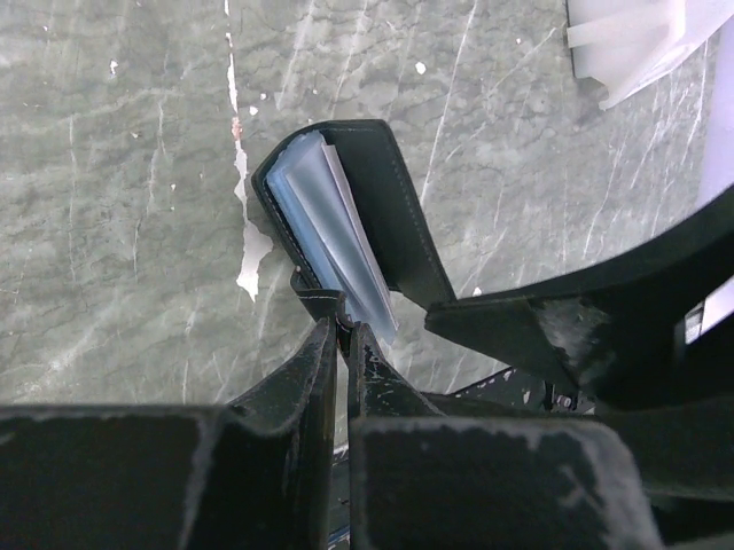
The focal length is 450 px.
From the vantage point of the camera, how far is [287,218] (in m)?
0.178

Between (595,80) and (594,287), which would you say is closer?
(594,287)

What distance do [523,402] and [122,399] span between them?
32.3 cm

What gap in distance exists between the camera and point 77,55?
0.168 m

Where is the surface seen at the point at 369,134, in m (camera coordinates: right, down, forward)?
(0.002, -0.060, 0.187)

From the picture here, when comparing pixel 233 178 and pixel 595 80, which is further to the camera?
pixel 595 80

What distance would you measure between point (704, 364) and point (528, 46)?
26.9cm

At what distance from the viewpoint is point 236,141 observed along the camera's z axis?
0.688ft

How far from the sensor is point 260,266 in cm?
22.8

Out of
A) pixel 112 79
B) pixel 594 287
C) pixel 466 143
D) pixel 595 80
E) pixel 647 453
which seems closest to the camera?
pixel 647 453

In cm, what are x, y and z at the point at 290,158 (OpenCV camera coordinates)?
(-3.0, -4.8, 18.2)

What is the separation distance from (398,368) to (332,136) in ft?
0.528

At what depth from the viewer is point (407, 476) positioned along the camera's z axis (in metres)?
0.033

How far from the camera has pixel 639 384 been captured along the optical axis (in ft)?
0.528

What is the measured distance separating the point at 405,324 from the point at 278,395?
0.213m

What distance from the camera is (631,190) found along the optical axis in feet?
1.486

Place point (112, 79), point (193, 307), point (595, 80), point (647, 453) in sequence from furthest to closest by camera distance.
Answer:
point (595, 80), point (193, 307), point (112, 79), point (647, 453)

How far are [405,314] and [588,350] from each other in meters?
0.138

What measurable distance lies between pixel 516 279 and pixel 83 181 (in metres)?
0.299

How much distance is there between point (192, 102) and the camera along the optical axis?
195 millimetres

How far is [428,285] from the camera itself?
0.203 meters

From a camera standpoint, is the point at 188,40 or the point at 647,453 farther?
the point at 188,40

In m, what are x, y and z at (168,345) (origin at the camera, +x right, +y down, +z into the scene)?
(-0.092, 0.031, 0.207)
